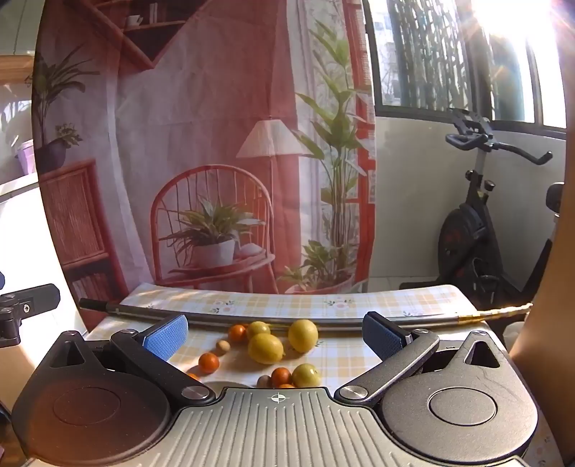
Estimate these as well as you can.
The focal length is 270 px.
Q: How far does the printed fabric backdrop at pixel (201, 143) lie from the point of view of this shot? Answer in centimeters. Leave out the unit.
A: 72.9
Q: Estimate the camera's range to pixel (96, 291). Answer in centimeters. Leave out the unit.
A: 71.5
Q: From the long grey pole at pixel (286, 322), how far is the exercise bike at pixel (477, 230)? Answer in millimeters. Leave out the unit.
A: 991
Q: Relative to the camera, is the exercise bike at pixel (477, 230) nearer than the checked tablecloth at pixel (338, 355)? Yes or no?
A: No.
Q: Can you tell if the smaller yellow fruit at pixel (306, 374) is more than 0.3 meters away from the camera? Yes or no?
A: Yes.
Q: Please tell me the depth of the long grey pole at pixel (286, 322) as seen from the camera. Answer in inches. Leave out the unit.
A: 20.7
